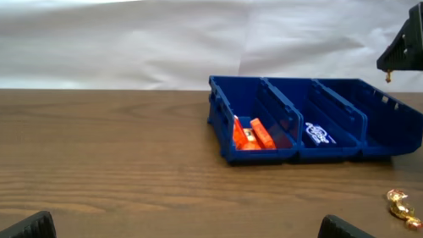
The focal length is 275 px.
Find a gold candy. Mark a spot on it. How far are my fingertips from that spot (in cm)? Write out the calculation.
Where the fingertips would meet: pixel (182, 232), depth ~ 9.6 cm
Gold candy: pixel (404, 206), depth ~ 33.5 cm
Forward = object depth - fingertip depth = 33.5 - 9.6 = 23.9 cm
Right of the fingertips ~ 27.5 cm
Down from the fingertips ~ 5.9 cm
Distance = sqrt(forward**2 + right**2 + down**2) = sqrt(23.9**2 + 27.5**2 + 5.9**2) = 36.9 cm
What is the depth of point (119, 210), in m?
0.323
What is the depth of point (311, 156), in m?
0.399
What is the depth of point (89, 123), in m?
0.485
